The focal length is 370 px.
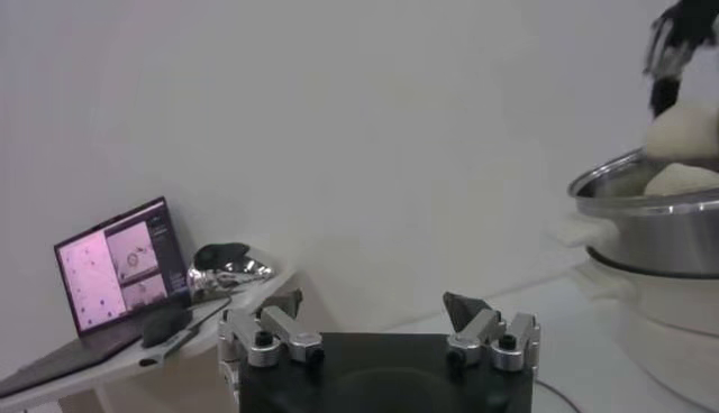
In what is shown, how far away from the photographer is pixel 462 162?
0.722 m

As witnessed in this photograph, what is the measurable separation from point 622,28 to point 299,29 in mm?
588

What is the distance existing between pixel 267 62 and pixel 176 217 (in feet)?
1.386

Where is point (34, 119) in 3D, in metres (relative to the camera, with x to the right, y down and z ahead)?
(-0.826, -0.224, 0.924)

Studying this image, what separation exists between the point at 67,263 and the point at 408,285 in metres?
0.877

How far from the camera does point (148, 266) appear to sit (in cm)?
87.1

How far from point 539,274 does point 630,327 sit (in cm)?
33.3

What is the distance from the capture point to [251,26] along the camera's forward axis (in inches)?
30.24

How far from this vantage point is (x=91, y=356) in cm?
64.9

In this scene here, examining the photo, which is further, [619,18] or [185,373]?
[185,373]

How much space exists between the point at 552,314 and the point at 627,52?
18.40 inches

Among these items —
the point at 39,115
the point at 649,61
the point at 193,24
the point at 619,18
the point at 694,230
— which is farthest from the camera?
the point at 39,115

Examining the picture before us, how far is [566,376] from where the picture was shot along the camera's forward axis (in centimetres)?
46.1

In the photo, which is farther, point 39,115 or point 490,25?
point 39,115

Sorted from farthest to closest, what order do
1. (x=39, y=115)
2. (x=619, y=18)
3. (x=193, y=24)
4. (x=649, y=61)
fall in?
(x=39, y=115)
(x=193, y=24)
(x=619, y=18)
(x=649, y=61)

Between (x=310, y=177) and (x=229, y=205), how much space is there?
0.208 meters

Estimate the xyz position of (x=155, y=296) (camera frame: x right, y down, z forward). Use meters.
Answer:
(-0.484, 0.208, 0.863)

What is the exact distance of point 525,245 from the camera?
721 mm

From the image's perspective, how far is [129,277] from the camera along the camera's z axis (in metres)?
0.888

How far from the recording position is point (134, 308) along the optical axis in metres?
0.883

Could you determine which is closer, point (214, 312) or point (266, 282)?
point (214, 312)

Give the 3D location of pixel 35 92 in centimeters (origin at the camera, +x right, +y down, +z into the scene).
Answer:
(-81.1, -28.8, 91.0)

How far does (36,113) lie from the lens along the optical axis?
0.919m
